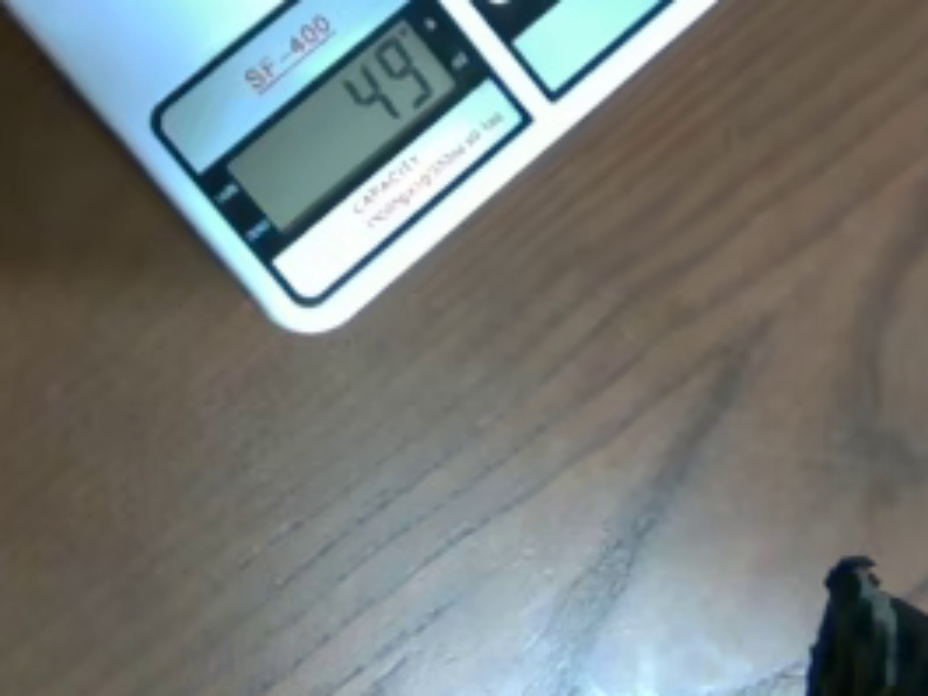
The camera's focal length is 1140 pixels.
1. Can you estimate how long the display @ (369,106) is? I need it in cm. Just the number.
5.1
2. Can I get the width of the display @ (369,106)? I need it in cm. Just the number.
1.9
3. the depth at the display @ (369,106)? I need it in cm. Just the number.
25.2
4. I need the actual distance from the display @ (369,106) to the scale @ (344,1), not the on-screen one. I need it in cm. Just the number.
2.4
